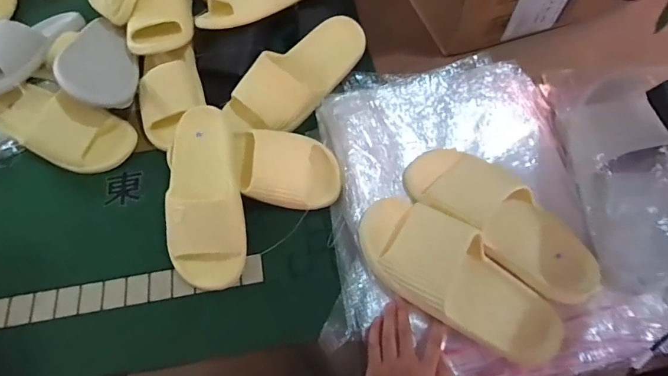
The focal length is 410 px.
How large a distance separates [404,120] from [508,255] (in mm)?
233

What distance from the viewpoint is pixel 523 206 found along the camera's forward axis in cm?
53.0

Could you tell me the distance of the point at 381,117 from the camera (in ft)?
1.961

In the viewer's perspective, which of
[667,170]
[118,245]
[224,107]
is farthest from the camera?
[224,107]

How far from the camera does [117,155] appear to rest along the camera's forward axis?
63.0 centimetres

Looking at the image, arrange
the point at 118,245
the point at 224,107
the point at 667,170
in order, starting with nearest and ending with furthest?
the point at 667,170
the point at 118,245
the point at 224,107

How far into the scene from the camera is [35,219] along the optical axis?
57.3cm

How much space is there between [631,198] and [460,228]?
0.678ft

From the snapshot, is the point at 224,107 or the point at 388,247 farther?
the point at 224,107

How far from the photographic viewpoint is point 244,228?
21.97 inches

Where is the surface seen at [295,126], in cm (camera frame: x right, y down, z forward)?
(-5.9, -9.5, 62.5)

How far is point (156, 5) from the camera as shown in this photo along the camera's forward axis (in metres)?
0.640

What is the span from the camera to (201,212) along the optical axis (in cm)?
52.6

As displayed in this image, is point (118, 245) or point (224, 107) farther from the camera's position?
point (224, 107)

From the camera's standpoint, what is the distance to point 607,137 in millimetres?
532

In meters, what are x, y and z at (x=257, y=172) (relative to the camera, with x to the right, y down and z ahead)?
(-0.104, -0.022, 0.558)

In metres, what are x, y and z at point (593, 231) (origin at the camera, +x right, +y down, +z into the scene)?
(0.331, 0.055, 0.529)

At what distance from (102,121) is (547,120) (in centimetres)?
68.1

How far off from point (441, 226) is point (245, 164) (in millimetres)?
286

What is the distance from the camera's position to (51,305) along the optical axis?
1.759 feet

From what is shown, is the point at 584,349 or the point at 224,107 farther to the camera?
the point at 224,107

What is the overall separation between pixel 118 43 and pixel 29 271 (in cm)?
37.3

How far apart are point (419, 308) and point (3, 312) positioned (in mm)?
538
